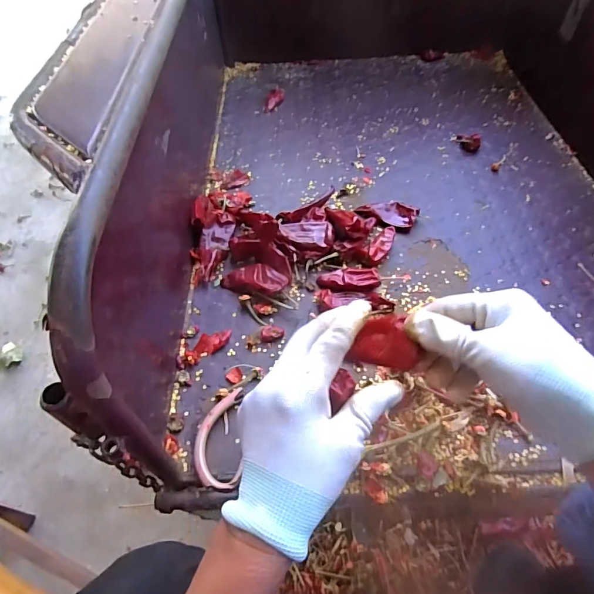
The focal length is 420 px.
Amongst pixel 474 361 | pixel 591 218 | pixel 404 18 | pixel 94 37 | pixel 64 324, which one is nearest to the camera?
pixel 64 324

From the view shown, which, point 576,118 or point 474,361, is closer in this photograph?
point 474,361

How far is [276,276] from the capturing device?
0.464 meters

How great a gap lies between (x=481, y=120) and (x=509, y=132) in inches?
1.91

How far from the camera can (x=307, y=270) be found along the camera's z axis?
0.483 m

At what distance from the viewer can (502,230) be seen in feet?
1.717

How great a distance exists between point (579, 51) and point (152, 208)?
635mm

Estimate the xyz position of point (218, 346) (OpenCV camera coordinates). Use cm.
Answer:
(-8.2, 5.1, 43.3)

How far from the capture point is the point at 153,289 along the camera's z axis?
494 mm

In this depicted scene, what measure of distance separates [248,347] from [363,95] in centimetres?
53.6

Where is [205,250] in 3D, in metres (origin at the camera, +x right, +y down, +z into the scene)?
(-0.110, -0.055, 0.500)

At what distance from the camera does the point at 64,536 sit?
2.344ft

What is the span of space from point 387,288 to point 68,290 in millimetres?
340

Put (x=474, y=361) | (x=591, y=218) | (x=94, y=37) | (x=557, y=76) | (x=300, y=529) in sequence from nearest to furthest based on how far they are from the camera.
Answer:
1. (x=300, y=529)
2. (x=474, y=361)
3. (x=94, y=37)
4. (x=591, y=218)
5. (x=557, y=76)

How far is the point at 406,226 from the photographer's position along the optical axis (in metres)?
0.521

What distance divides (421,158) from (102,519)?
80.3 centimetres

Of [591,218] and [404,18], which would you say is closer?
[591,218]

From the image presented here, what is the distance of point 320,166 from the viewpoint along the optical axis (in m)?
0.611

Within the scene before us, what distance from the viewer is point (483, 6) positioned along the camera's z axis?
0.752m

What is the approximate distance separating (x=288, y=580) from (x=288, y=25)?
963mm

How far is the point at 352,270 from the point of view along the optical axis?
1.540ft

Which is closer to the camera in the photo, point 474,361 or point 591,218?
point 474,361

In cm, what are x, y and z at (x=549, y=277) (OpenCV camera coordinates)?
(28.5, -2.2, 47.2)
